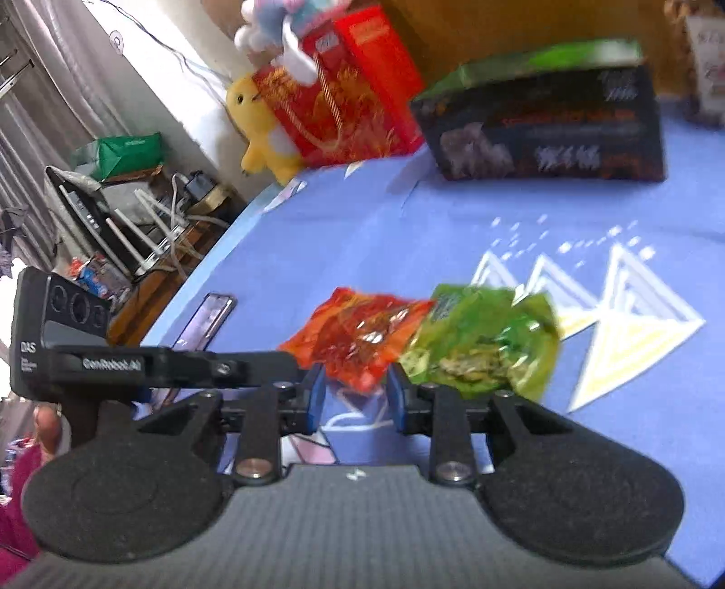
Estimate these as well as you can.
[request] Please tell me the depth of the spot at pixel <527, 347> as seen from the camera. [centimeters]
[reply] Depth: 12.8 cm.
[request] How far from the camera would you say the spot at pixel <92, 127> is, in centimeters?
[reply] Close to 73.5 cm.
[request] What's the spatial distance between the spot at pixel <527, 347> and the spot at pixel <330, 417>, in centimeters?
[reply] My estimate is 11.3 cm.
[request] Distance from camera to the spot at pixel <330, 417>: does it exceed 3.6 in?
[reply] yep
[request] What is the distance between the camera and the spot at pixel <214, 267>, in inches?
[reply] I'd estimate 19.5 in.
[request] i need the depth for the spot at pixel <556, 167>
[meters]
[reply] It's roughly 0.201 m from the lens.
